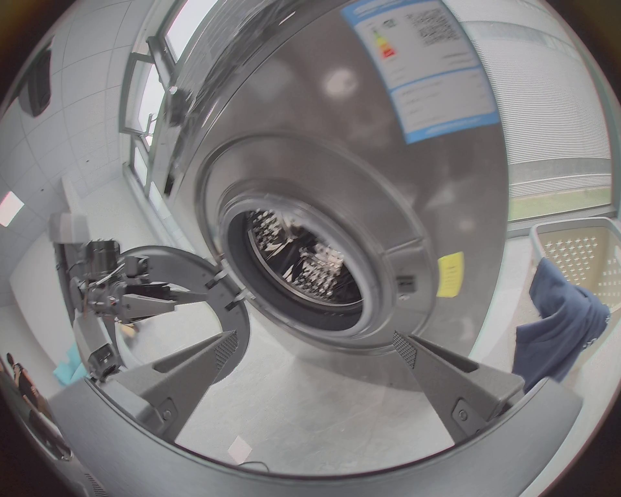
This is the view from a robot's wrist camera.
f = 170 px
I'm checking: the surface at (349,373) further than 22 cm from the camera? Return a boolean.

True

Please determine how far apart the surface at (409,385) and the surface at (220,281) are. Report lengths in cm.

56.8 cm

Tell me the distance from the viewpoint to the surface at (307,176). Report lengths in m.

0.152 m

